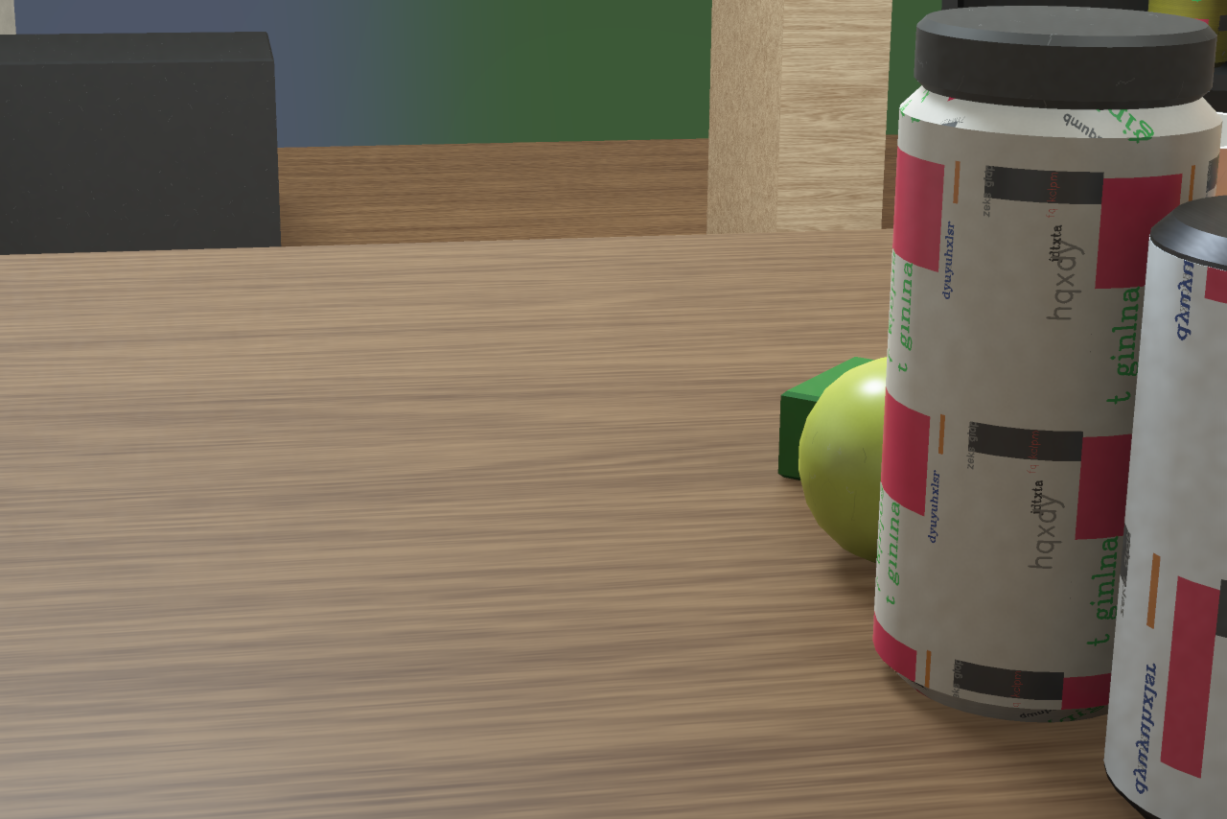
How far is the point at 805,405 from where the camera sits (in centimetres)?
61.5

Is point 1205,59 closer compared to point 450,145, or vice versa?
point 1205,59

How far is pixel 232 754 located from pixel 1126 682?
7.43 inches

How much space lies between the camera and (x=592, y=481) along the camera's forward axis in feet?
2.036

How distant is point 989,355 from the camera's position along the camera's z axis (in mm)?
437

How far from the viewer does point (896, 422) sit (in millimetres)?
463

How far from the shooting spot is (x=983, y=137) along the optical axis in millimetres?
426

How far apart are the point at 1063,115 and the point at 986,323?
0.046 meters

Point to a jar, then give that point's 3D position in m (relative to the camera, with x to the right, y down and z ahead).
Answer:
(1025, 340), at (0.086, -0.014, 0.433)

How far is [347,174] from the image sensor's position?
462.8 cm

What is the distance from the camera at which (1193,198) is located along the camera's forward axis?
433mm

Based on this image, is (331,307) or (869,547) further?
(331,307)

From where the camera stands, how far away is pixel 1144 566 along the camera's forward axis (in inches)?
15.98

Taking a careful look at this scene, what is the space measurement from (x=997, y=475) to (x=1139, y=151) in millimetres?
75

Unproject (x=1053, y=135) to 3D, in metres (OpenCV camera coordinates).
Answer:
(0.090, -0.056, 0.420)

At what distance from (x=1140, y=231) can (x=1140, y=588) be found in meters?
0.075

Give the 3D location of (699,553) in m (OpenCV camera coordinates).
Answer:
(0.023, 0.039, 0.563)
